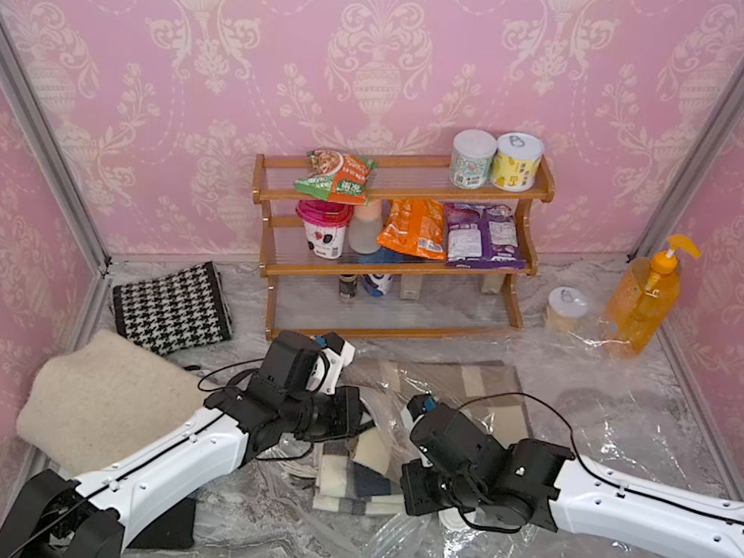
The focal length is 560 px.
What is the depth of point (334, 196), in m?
0.88
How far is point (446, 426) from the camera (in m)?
0.61
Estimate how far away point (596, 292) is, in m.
1.18
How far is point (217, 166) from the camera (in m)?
1.08
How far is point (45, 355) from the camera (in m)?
1.04
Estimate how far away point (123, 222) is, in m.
1.19
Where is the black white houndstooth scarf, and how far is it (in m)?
(182, 310), 1.086 m
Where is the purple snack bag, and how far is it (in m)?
(482, 235), 1.015 m
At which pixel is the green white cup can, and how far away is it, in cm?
(472, 169), 90.0 cm
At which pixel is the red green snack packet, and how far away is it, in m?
(336, 175), 0.890 m
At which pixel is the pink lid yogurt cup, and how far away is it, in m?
(324, 222), 0.941 m
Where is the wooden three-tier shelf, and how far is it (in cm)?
(324, 216), 95.2 cm
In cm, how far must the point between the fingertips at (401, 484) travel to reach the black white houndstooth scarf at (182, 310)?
54.1
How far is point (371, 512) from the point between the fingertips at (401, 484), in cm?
9.3
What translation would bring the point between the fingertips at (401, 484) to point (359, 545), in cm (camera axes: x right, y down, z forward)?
-6.4, 5.0, -9.1
